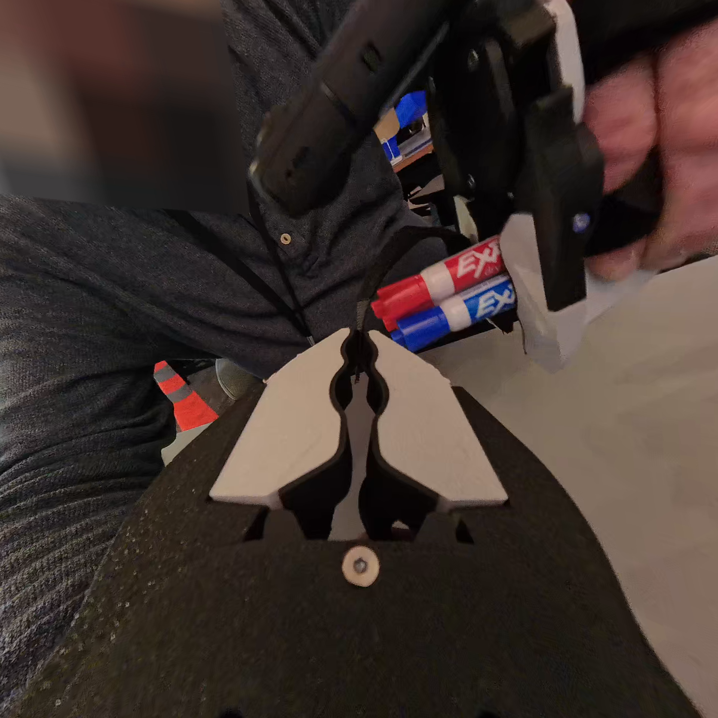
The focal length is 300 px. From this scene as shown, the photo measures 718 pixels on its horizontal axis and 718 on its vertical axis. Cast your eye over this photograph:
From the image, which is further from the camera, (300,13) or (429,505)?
(300,13)

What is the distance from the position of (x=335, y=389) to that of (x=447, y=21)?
0.116 metres

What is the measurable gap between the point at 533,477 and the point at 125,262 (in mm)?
390

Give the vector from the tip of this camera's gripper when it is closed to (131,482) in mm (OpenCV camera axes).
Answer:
(-207, 123, 130)

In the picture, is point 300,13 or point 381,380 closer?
point 381,380

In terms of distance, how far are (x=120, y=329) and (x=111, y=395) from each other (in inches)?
2.99

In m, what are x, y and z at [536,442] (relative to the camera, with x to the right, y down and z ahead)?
(0.127, 0.060, 0.216)

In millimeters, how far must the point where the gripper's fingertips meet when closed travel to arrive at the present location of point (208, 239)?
284

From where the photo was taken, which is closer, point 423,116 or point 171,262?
point 171,262

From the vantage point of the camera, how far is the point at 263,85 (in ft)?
0.999

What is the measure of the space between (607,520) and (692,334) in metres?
0.153

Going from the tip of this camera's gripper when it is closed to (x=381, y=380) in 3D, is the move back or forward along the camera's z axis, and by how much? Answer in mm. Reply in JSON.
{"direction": "back", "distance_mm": 47}

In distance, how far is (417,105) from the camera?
1.584 metres

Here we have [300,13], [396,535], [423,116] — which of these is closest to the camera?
[396,535]

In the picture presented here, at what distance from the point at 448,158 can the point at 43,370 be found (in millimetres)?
359

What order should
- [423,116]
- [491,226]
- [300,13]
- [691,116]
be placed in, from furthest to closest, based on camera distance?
[423,116] > [300,13] > [491,226] > [691,116]

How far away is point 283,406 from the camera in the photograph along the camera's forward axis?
0.085m

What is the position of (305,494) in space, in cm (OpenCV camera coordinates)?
(-1.2, 3.0, 6.6)

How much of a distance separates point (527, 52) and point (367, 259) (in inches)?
12.05

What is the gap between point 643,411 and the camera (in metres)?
0.196

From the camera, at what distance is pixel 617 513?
16.7cm

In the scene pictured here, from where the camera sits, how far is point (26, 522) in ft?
0.676

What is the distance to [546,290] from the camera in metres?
0.120

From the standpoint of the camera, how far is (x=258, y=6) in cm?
28.8

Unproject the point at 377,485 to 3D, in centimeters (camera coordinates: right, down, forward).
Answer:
(0.5, 3.0, 7.2)

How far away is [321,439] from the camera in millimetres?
75

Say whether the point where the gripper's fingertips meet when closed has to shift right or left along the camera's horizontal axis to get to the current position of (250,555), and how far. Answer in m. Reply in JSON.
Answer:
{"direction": "left", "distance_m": 0.019}
